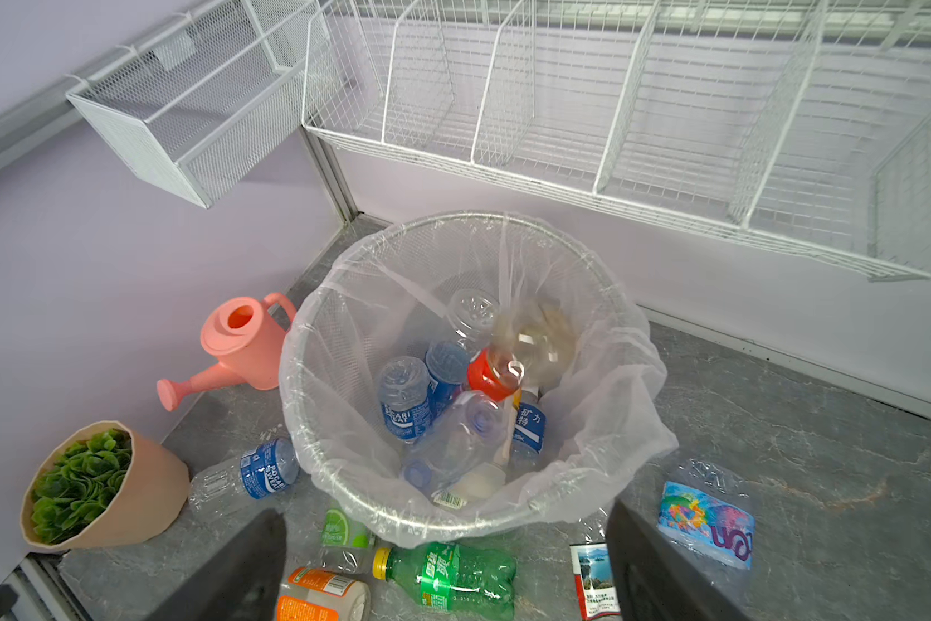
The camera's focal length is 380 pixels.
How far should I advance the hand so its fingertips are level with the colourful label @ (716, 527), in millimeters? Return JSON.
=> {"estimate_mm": 202}
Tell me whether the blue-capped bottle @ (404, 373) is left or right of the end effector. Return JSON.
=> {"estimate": "left"}
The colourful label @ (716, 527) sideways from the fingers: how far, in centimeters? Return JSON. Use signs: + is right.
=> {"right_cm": 28.6}
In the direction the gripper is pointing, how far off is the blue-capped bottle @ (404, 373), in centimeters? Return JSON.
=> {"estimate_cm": 29.1}
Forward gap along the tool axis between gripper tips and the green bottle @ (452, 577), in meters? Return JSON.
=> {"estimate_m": 0.180}
